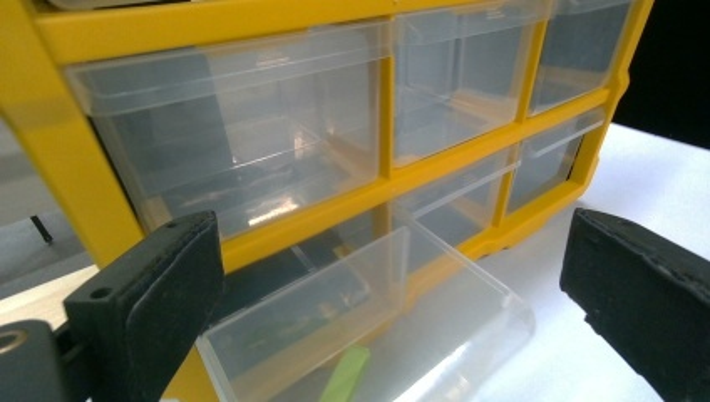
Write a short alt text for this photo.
A small yellow organizer with clear drawers, seen between two dark gripper fingers.
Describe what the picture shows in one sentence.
Two dark gripper fingers are in front of a yellow-framed storage unit with see-through plastic drawers, one of which is pulled out and has a bright green item in it.
Tell me the distance between the camera and pixel <642, 180>.
Its depth is about 40.4 centimetres.
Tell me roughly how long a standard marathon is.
A standard marathon is about 42.2 kilometres long.
How far away does the pulled-out drawer at pixel <369, 327> sit from the point where this was shot?
Depth: 23.0 centimetres.
Give the depth of pixel <87, 159> relative to the camera.
11.3 centimetres, roughly.
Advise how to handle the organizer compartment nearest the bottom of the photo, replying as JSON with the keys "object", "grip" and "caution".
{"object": "clear plastic drawer", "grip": "hold the front wall or its rim gently", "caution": "move it slowly and keep it level so it doesn't tip out of the frame"}
Estimate depth: pixel <290, 235>.
Approximately 17.5 centimetres.
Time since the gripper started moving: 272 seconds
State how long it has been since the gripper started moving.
272 seconds
